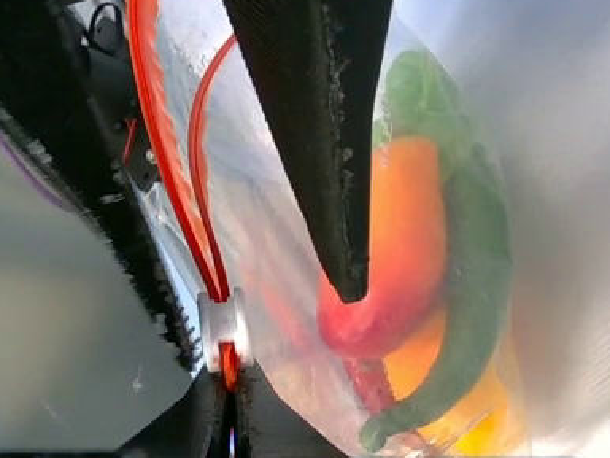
Operator: Say whether the green pepper near (472, 274) is located less than 840 mm from the camera that shot this.
Robot: yes
Operator: Please report the distance between the lens and the spot at pixel (437, 210). Roughly is fine.
Robot: 373 mm
Operator: How do the spot at pixel (264, 452) and the spot at pixel (572, 88) compare, which is closer to the camera?
Robot: the spot at pixel (264, 452)
Operator: For the log: distance between the green pepper near (472, 274) and the spot at pixel (586, 134)? Roughly is fine.
Robot: 97 mm
Operator: Find the real distance, not the image one, between the spot at pixel (418, 73) and the spot at pixel (547, 382). Roughly is fine.
Robot: 201 mm
Operator: How far away from the viewer does the spot at pixel (586, 134) sit? Roughly is fine.
Robot: 363 mm
